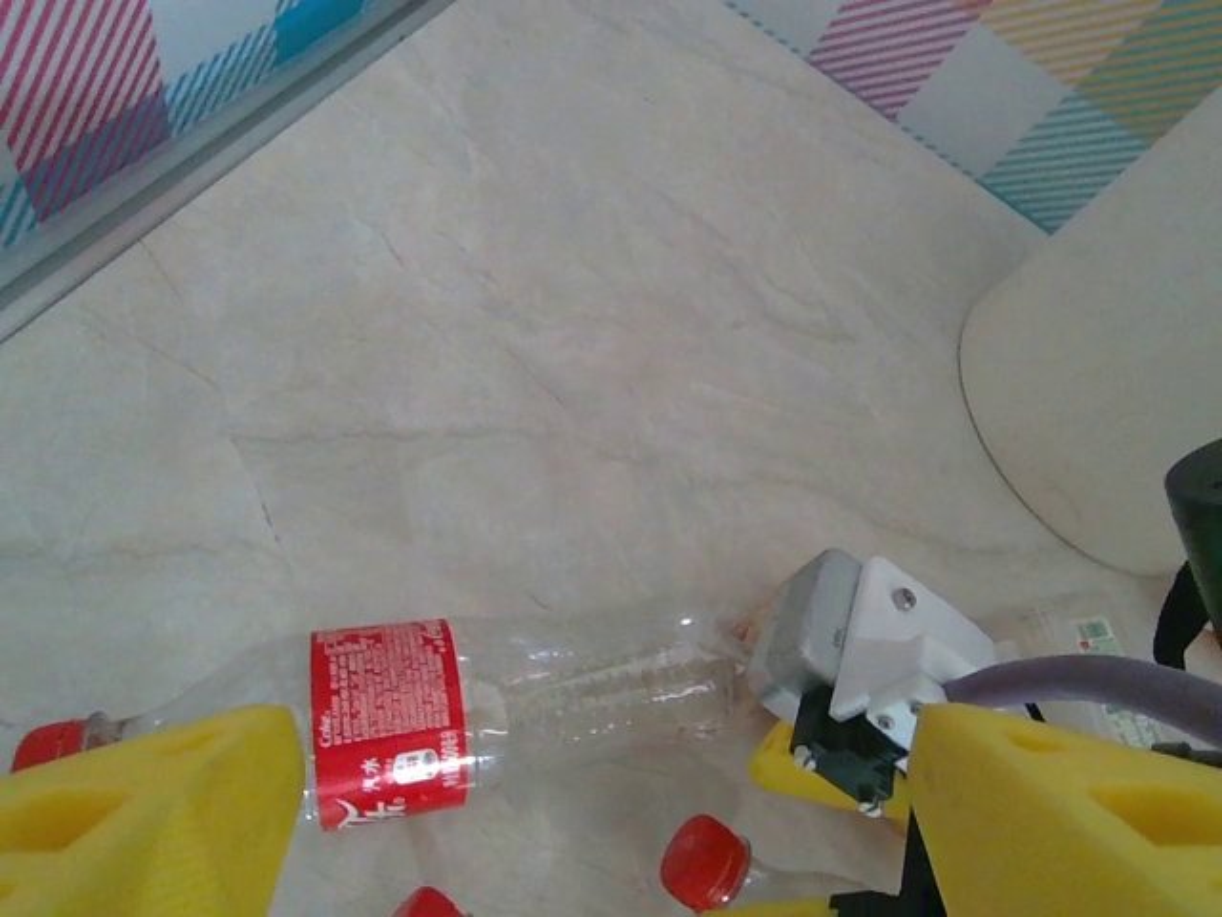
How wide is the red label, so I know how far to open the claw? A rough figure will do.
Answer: 2 inches.
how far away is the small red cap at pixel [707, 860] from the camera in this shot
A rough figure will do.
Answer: 10 inches.
